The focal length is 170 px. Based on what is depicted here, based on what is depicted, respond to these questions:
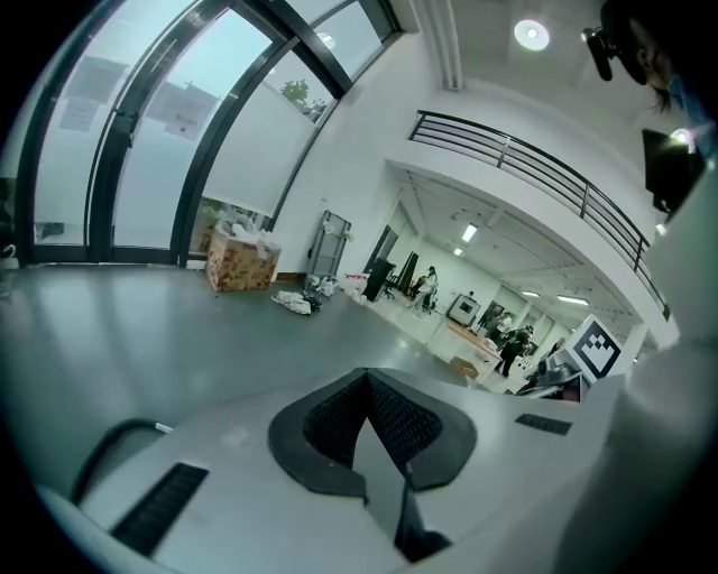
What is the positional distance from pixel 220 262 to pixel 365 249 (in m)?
2.842

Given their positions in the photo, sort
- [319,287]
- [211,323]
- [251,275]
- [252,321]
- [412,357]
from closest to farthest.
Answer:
[211,323] < [252,321] < [251,275] < [412,357] < [319,287]

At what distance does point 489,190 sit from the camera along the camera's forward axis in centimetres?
194.4

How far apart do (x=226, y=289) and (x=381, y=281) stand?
346.8cm

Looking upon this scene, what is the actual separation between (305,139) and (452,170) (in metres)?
2.175

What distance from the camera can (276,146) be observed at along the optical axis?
1.383 meters

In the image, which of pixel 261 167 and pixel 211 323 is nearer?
pixel 211 323

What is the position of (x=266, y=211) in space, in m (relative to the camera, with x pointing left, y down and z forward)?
(1.098, -0.870, 1.738)

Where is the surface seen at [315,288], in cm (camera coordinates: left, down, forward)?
(63.5, 4.6, 236.1)

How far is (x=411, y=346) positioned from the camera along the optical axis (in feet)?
7.443

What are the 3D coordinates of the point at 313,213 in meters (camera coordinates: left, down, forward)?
(0.628, -0.969, 2.125)

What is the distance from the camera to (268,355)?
1.014 m

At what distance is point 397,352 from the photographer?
193.3cm

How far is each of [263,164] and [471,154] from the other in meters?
3.055

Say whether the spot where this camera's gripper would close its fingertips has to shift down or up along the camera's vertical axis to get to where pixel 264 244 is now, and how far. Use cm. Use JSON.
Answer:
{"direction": "up", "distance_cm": 44.8}

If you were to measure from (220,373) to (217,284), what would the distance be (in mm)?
903

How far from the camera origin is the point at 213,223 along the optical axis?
52.25 inches

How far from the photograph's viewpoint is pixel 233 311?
1.199 meters

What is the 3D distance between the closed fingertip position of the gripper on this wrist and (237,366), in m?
1.098

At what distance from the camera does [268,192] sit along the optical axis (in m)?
1.632

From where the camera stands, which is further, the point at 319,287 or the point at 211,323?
the point at 319,287

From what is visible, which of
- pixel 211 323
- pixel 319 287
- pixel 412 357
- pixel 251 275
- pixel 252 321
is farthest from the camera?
pixel 319 287

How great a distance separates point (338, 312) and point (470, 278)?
5.822 m

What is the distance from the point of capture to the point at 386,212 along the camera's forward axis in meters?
3.630

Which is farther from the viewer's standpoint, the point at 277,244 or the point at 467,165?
the point at 467,165

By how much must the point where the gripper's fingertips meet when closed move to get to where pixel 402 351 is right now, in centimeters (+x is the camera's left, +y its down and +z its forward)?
(-51.7, 77.8, 189.8)

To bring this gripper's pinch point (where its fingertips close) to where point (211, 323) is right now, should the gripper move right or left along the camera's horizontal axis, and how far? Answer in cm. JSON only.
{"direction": "left", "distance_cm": 105.8}
